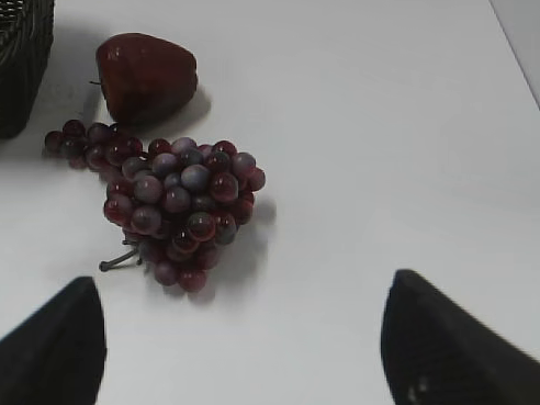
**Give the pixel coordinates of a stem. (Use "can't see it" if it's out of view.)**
x=120, y=260

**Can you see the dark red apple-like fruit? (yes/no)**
Yes

